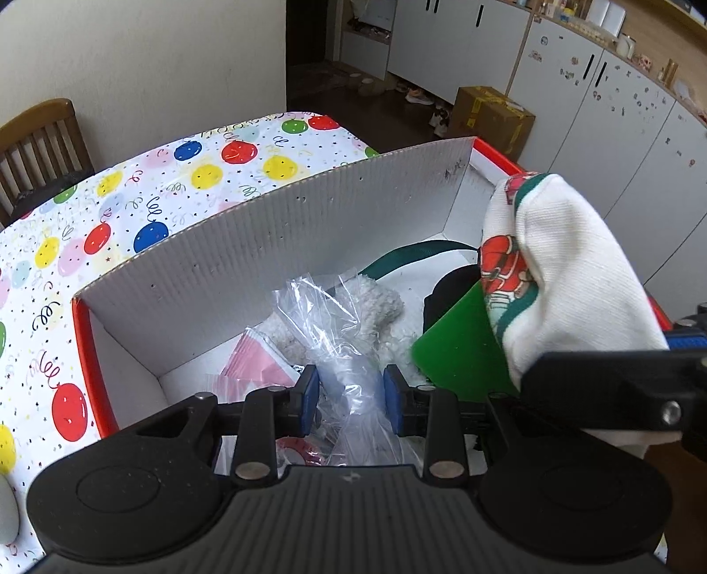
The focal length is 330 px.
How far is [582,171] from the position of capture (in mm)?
1285

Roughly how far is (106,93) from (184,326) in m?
1.001

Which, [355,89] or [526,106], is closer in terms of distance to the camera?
[526,106]

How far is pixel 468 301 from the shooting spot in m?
0.151

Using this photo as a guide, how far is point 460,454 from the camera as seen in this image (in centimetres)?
6.5

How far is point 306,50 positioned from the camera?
2265 mm

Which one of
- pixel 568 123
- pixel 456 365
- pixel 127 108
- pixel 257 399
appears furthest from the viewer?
pixel 568 123

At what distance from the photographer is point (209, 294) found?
0.177 meters

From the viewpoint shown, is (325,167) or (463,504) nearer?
(463,504)

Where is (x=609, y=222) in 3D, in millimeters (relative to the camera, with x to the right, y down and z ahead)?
(1315, -370, 1282)

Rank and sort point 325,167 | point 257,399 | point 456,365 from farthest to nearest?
point 325,167 > point 456,365 > point 257,399

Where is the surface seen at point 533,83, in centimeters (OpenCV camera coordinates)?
(93.6, -108.9, 125.5)

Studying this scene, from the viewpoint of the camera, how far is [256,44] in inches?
32.79

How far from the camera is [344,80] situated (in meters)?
2.186

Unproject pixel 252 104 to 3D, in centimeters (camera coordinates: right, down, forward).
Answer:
(-35.8, -68.5, 101.7)

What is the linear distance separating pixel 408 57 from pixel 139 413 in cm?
244.0

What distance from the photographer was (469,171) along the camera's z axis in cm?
23.6

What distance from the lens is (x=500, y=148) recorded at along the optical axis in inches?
56.24

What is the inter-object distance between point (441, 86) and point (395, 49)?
49.5cm

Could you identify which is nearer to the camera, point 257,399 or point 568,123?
point 257,399

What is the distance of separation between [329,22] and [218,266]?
3.012 meters

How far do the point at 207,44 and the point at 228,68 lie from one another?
121mm

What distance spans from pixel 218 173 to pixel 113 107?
81.8 cm
